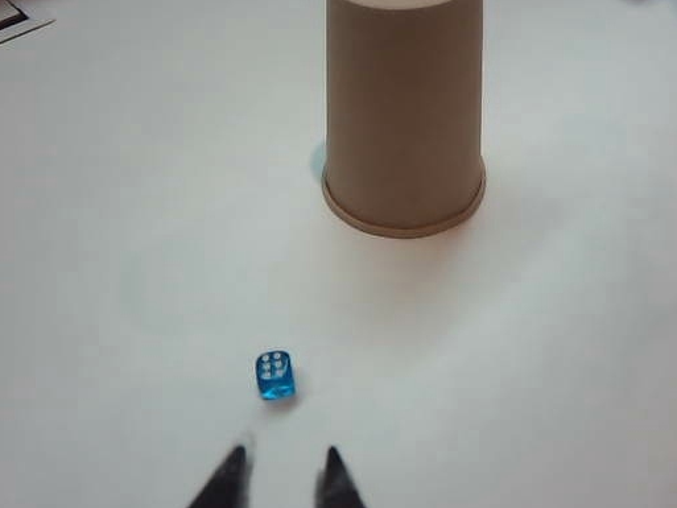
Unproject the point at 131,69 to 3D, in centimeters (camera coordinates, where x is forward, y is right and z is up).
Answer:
(34.4, -12.0, 10.7)

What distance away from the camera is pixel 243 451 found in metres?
0.192

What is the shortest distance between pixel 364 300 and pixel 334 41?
94 mm

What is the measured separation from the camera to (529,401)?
195 mm

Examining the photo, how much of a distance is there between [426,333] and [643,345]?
0.073 metres

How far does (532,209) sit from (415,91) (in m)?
0.083

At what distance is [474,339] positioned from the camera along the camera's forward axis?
0.695ft

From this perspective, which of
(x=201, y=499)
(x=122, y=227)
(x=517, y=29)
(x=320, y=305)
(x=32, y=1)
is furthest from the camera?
(x=32, y=1)

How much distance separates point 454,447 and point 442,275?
0.068 meters

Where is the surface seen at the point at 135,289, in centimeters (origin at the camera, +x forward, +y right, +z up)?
(23.8, -8.0, -1.4)

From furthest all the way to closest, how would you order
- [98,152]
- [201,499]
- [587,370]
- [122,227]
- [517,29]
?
[517,29] → [98,152] → [122,227] → [587,370] → [201,499]

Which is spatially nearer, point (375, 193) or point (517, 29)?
point (375, 193)

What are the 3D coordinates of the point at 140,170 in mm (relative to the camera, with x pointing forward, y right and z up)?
(285, -94, 40)

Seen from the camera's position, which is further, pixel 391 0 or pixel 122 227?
pixel 122 227

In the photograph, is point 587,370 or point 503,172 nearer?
point 587,370

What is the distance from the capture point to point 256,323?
0.223 metres

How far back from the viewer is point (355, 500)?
0.179 metres

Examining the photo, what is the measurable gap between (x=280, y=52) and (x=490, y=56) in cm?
12.0

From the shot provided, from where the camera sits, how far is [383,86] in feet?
0.658

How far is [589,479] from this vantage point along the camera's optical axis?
0.178m

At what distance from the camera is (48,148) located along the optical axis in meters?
0.301

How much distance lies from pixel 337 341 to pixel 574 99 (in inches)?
7.10

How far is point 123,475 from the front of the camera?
0.190m
